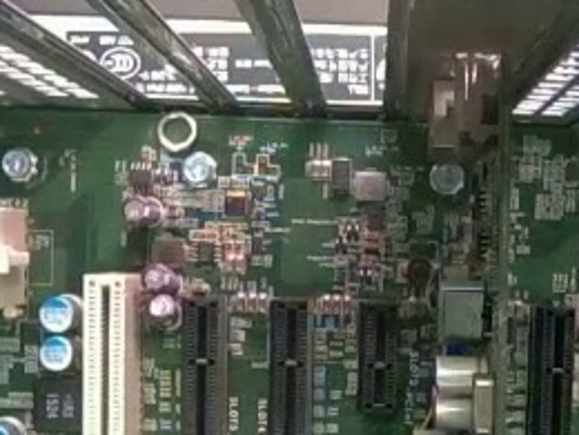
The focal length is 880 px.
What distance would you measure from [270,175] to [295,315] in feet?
0.110

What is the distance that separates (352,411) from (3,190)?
0.319 ft

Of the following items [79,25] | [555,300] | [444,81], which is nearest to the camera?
[79,25]

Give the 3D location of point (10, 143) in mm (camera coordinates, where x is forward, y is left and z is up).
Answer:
(218, 64, 17)

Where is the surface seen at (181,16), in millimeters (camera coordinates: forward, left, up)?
(135, 15, 29)

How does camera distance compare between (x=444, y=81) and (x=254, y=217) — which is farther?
(x=254, y=217)

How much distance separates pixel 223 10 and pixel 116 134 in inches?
3.65

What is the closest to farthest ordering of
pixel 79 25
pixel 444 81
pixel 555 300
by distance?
pixel 79 25, pixel 444 81, pixel 555 300

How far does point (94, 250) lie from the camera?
21.5 cm

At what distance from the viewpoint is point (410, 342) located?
0.207 metres

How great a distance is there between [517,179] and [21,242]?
0.383 ft

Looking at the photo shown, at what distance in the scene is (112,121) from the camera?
216 mm

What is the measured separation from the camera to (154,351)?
0.694ft

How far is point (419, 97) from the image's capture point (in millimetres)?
183

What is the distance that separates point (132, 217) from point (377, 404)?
0.237 ft

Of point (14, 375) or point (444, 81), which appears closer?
point (444, 81)

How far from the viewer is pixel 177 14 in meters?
0.133

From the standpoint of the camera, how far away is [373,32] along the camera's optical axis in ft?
0.454

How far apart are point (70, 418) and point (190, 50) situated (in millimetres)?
99

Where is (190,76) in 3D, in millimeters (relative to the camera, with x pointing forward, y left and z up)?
(178, 19, 27)

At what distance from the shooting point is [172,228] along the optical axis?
213 millimetres

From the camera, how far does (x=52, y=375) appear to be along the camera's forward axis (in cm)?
21.3

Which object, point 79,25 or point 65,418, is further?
point 65,418
